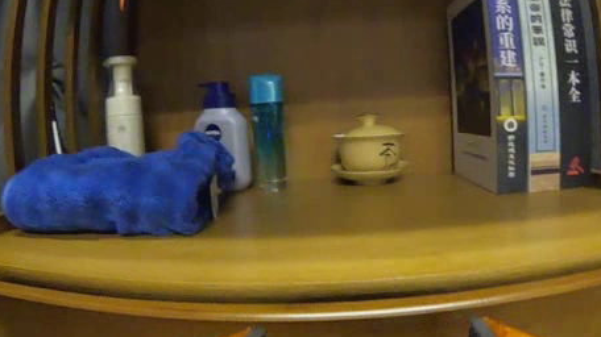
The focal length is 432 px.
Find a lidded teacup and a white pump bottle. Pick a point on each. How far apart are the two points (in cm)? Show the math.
Lidded teacup: pixel (369, 146), depth: about 47.0 cm
White pump bottle: pixel (123, 104), depth: about 44.6 cm
Gap in the image plane: about 29.4 cm
Depth gap = 47.0 - 44.6 = 2.4 cm
Straight-line distance = sqrt(gap in the image plane^2 + depth gap^2) = sqrt(29.4^2 + 2.4^2) = 29.5 cm
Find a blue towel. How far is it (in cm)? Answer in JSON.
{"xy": [117, 190], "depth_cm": 26.5}
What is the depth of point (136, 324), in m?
0.180
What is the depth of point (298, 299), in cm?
19.9
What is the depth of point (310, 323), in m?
0.182
